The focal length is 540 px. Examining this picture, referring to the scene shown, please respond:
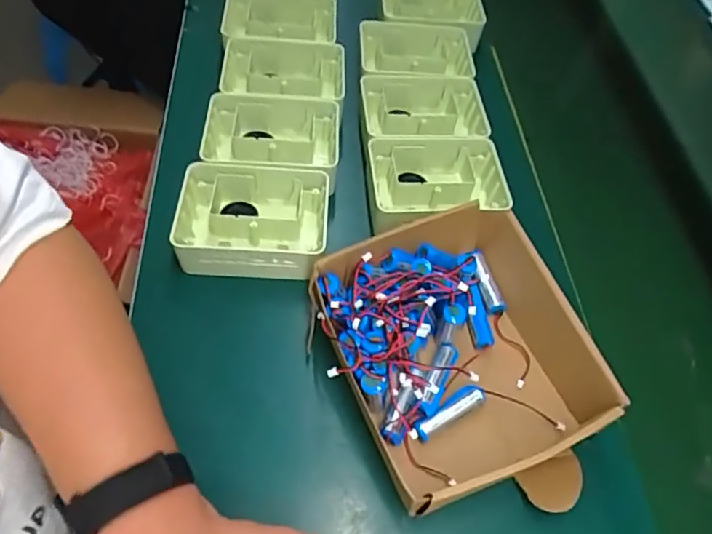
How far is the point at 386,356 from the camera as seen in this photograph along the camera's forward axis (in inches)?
16.25

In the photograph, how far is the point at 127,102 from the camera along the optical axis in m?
1.29

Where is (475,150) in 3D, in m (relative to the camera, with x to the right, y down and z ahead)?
(0.134, -0.130, 0.606)

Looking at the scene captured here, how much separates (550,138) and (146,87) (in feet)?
2.88

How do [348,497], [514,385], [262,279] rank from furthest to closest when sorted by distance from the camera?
1. [262,279]
2. [514,385]
3. [348,497]

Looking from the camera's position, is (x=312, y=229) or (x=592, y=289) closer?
(x=312, y=229)

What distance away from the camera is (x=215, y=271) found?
0.52 meters

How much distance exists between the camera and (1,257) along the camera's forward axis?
336mm

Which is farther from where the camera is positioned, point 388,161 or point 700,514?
point 388,161

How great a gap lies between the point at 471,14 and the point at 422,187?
0.35m

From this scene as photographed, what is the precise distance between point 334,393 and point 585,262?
0.76 metres

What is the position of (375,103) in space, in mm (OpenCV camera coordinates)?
(24, -200, 665)

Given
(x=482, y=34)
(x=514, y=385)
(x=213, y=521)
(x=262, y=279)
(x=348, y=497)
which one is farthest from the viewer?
(x=482, y=34)

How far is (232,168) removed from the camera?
54.8cm

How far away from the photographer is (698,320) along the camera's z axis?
90.9cm

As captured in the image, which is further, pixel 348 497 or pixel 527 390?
pixel 527 390

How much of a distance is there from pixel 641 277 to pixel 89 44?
121.6 cm

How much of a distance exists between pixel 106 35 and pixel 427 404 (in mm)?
1108

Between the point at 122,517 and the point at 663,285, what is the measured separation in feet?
3.10

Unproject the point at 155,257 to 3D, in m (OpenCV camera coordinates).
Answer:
(-0.212, -0.010, 0.581)

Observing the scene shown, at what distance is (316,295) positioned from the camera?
18.48 inches

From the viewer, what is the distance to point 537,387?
0.48 m

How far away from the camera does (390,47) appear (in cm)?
73.8
